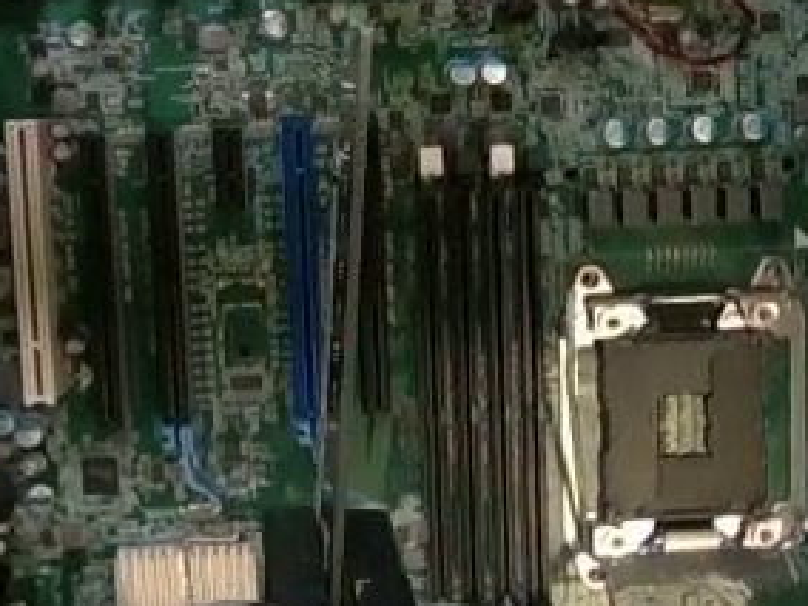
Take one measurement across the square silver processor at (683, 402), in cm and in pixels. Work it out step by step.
Physical size ~ 8.1 cm
Edges: (680, 294), (688, 550)
Apparent size = sqrt((688 - 680)**2 + (550 - 294)**2) = 256 px
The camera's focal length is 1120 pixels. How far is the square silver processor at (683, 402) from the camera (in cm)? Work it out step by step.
Distance from the camera = focal length * physical size / apparent size = 1120 * 8.1 / 256 = 35.4 cm
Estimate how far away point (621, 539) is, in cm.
34.7
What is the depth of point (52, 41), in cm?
34.3
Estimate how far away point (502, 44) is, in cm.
33.9
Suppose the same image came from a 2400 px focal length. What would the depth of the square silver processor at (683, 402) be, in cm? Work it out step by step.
Distance from the camera = focal length * physical size / apparent size = 2400 * 8.1 / 256 = 75.9 cm
